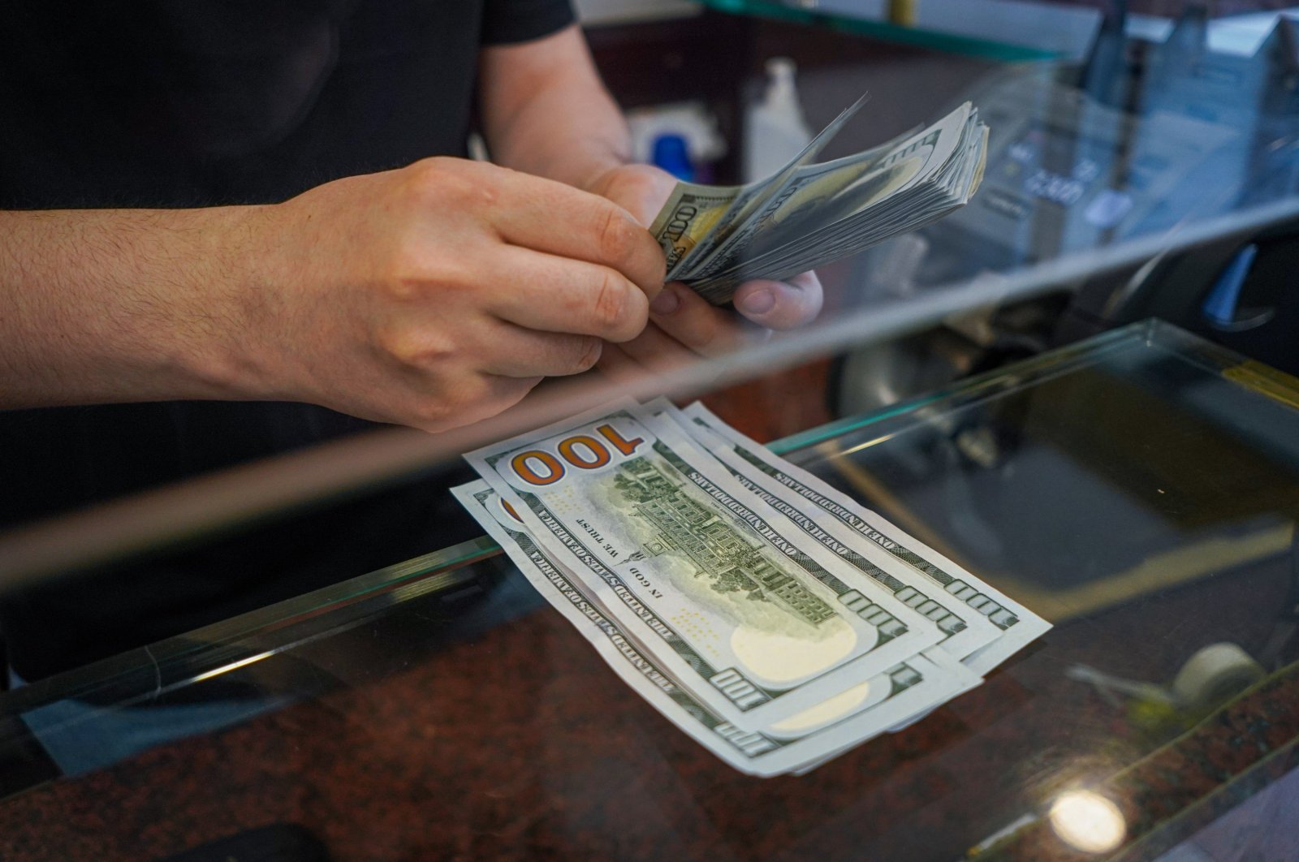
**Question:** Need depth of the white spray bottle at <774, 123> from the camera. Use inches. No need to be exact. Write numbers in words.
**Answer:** Forty-five inches.

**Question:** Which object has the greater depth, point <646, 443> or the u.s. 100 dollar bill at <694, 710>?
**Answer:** Point <646, 443>.

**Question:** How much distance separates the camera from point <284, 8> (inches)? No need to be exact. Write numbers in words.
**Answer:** Twenty inches.

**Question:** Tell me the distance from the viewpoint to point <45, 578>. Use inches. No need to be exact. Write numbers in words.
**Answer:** Twenty-one inches.

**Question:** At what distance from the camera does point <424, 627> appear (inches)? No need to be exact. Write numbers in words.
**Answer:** Sixteen inches.

